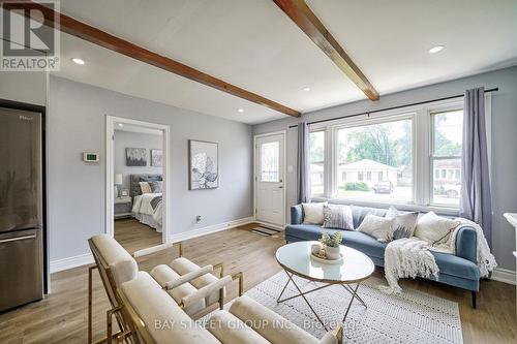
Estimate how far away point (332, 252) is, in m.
1.937
